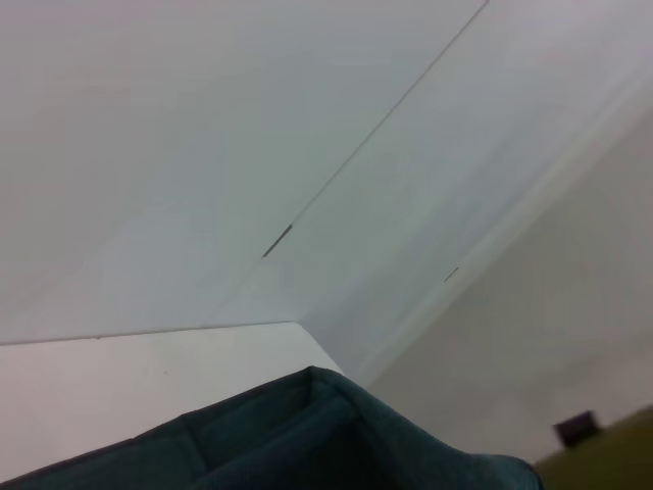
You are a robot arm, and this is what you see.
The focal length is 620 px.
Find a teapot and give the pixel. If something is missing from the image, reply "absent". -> absent
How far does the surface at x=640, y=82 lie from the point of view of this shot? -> Looks like 1.19 m.
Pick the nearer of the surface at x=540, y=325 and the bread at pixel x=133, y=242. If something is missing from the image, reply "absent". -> absent
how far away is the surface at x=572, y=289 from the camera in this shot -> The camera is 1.62 m from the surface at x=572, y=289.
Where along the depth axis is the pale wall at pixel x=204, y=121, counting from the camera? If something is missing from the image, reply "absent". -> About 0.41 m from the camera.
